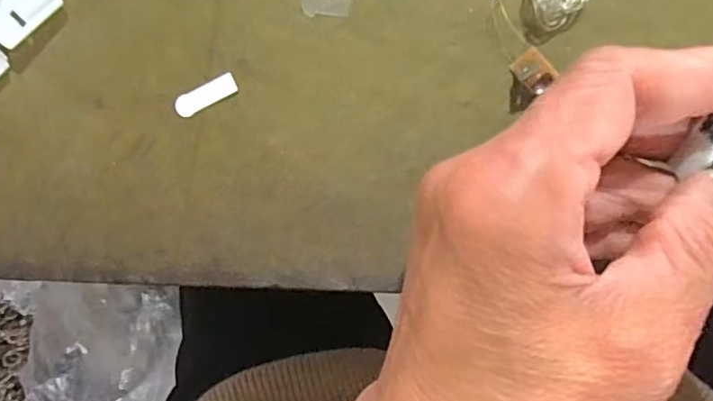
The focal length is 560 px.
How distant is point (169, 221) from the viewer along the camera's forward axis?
0.651 ft

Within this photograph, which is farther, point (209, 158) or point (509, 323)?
point (209, 158)

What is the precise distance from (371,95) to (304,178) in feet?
0.123

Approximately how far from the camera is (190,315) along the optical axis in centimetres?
47.3

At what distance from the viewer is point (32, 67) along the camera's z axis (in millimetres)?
202

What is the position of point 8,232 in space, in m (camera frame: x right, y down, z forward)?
(-0.129, 0.012, 0.200)

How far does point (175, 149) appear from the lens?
7.88 inches

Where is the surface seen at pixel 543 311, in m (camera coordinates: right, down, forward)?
(0.041, 0.024, 0.125)

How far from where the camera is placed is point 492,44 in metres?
0.196

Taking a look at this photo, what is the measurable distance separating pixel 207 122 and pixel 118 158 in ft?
0.116

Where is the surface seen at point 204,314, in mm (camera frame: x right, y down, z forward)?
(-133, 100, 483)

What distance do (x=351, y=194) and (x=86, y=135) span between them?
0.100 meters

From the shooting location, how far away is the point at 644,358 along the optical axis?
4.81 inches

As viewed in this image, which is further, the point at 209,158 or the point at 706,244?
the point at 209,158

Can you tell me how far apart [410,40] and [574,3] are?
0.056m

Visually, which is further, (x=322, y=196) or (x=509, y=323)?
(x=322, y=196)

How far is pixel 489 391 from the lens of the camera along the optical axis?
12.5 centimetres

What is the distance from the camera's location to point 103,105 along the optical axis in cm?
20.1

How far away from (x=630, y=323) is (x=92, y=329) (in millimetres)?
669

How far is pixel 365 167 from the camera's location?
197 mm

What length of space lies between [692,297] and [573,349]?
0.099 ft
